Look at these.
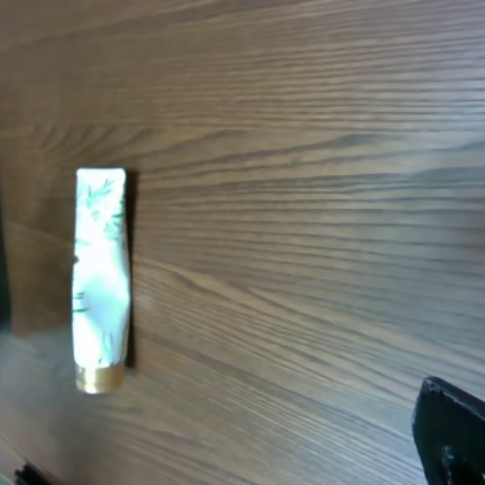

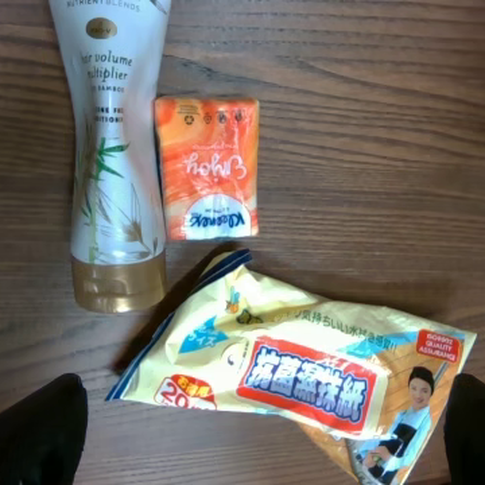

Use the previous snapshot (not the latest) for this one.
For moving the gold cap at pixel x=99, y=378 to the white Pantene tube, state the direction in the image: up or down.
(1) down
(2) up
2
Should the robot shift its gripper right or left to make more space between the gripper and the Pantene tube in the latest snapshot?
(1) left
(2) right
2
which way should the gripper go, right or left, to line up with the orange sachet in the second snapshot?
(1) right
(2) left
2
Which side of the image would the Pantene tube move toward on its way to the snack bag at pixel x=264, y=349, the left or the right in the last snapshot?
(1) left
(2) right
2
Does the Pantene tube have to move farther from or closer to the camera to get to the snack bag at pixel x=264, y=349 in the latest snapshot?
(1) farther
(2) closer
1
